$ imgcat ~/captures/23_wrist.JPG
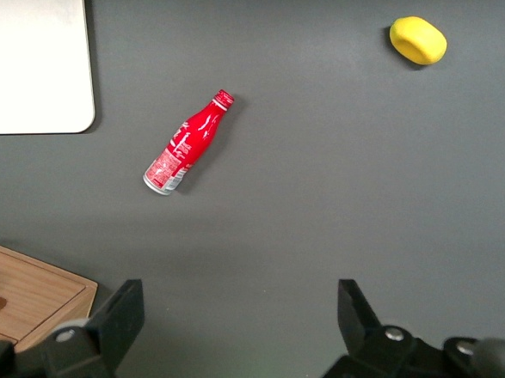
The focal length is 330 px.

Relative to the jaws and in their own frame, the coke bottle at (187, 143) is 0.098m left, 0.051m up and 0.355m forward.
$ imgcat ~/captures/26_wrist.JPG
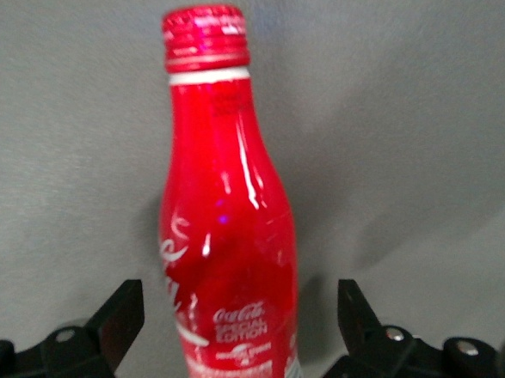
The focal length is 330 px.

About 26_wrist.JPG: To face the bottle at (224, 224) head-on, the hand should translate 0.000m left and 0.043m up.
